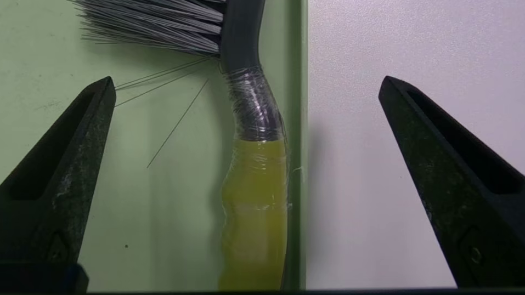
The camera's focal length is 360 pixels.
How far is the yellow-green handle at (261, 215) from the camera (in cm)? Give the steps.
Real size ≈ 2.4 cm
Endpoints: (225, 214), (287, 216)
Size in the image = √((287 - 225)² + (216 - 214)²) = 62 px
Depth = focal length · real size / size in the image = 360 · 2.4 / 62 = 13.9 cm
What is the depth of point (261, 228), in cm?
13.7
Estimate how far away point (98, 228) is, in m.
0.176
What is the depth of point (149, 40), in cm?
14.9
